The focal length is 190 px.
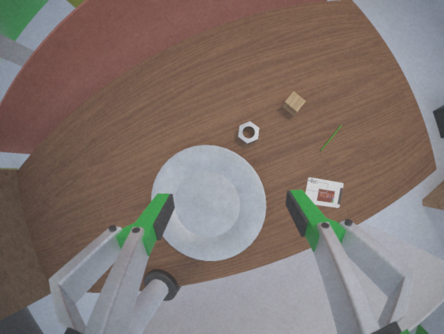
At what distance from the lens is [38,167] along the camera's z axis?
49.8 cm

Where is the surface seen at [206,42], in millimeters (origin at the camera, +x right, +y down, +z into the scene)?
(-39, -307, 406)

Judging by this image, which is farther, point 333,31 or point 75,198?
point 75,198

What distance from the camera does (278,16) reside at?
14.94 inches

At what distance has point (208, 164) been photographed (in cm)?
39.0

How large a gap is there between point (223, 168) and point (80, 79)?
570mm

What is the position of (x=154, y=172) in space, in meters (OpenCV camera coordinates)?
(-0.151, 0.013, 0.417)

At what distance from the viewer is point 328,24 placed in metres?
0.36

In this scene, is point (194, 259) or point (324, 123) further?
point (194, 259)

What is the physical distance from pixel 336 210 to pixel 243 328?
0.56 meters

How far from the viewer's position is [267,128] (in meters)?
0.38

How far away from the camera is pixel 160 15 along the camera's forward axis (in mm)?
397

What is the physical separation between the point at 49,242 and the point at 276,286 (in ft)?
3.21

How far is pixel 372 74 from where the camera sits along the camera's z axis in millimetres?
342

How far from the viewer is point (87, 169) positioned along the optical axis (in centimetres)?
45.0

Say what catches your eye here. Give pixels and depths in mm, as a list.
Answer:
- cube (293, 103): 344 mm
- nut (247, 126): 374 mm
- card (324, 192): 361 mm
- plate (211, 202): 392 mm

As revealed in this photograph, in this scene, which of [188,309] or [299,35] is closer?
[299,35]

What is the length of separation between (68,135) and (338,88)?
2.491 feet
